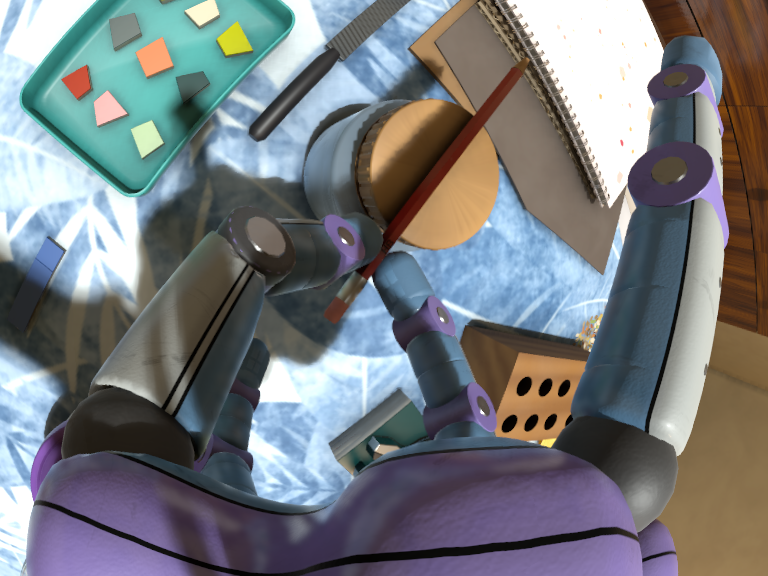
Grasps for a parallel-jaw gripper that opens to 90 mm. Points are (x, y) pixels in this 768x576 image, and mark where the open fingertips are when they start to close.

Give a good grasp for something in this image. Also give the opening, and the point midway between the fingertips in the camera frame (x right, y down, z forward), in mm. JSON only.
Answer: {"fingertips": [[126, 79], [187, 51]], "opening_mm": 42, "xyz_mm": [-141, -138, 191]}

